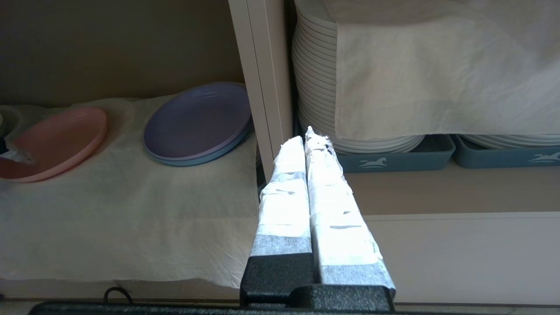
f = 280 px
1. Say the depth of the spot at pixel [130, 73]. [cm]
62.4
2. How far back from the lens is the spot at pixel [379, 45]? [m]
0.310
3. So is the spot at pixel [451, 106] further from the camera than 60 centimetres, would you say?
no
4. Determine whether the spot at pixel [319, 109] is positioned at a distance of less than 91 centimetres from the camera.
yes
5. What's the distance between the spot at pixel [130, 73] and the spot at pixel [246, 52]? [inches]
19.9
